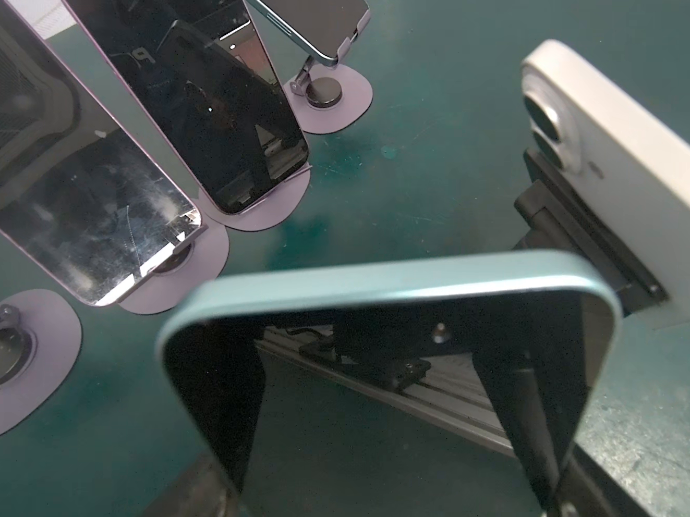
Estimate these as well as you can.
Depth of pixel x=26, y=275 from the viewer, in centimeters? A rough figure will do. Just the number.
28

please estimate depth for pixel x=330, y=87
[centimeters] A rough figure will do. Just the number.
32

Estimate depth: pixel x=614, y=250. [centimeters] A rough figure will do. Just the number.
10

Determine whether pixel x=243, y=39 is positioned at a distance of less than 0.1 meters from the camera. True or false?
False.

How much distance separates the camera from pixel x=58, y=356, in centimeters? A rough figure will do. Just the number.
25

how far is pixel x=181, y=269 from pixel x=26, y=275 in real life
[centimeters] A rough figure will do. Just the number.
11

